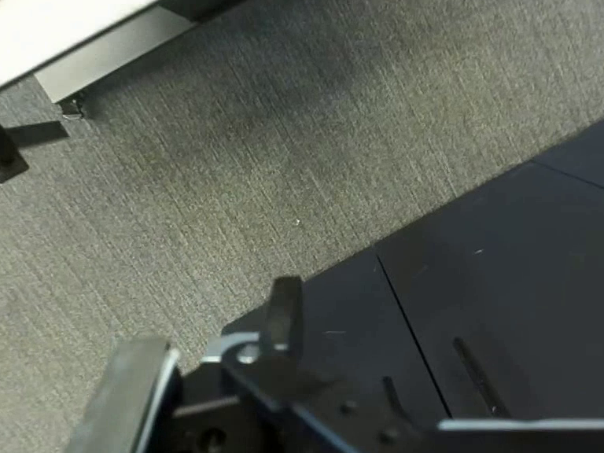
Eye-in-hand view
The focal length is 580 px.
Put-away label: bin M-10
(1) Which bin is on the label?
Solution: Bin M-10
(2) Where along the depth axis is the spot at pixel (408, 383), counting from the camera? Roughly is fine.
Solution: Roughly 60 cm.
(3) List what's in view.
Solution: Grey carpet, dark panels, light-topped furniture, metal leg, gripper parts
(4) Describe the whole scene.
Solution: A grey textured carpet runs diagonally across the photo. A dark panelled surface with thin seams fills the lower right, and the corner of a light-topped piece of furniture with a metal leg is at the upper left. Blurry black and silver gripper parts stick up from the bottom edge.
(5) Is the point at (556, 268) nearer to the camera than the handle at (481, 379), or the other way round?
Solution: The handle.
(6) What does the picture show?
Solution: A tilted view of a grey carpeted floor between a dark panelled surface and a light-topped piece of furniture, with blurry gripper parts at the bottom.
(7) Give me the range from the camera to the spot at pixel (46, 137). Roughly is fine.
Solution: Roughly 52 cm.
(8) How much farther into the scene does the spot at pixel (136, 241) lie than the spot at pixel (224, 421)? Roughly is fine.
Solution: Roughly 102 cm.
